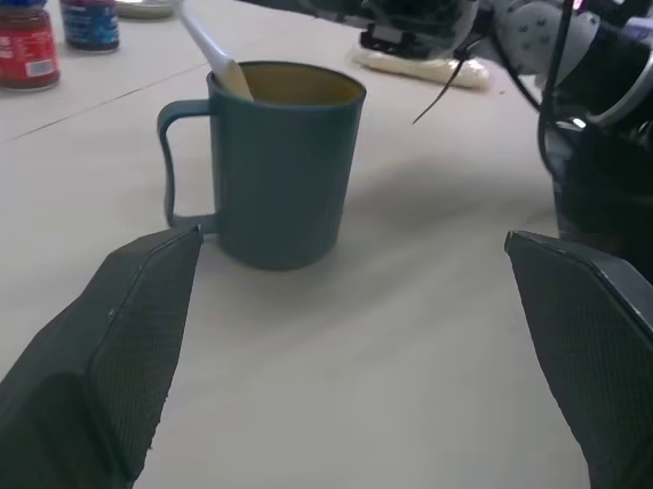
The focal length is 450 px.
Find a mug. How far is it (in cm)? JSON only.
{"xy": [284, 163], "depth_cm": 21.6}
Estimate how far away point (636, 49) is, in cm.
29.7
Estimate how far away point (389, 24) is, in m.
0.251
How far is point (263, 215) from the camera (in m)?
0.232
